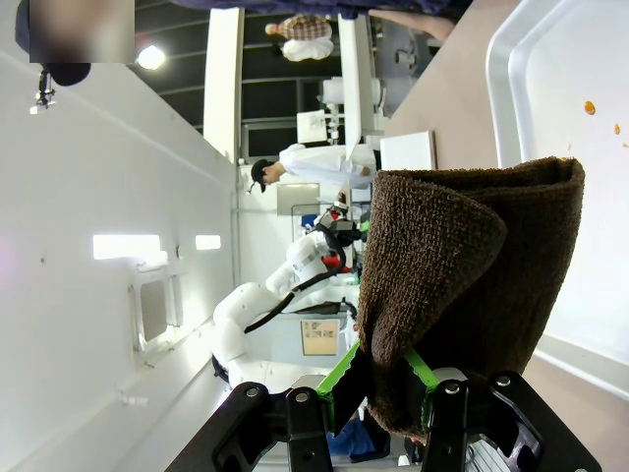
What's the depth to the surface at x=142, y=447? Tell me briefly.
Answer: That's 2.32 metres.
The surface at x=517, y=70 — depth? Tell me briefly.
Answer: It's about 0.33 metres away.
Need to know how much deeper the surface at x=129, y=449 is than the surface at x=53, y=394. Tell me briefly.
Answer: I'd say 0.65 metres.
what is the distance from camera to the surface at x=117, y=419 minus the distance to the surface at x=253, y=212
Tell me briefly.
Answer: My estimate is -3.45 metres.
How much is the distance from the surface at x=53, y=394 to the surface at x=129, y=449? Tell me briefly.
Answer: Around 0.96 metres.
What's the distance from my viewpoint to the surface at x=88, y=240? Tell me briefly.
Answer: Roughly 2.02 metres from the viewpoint.
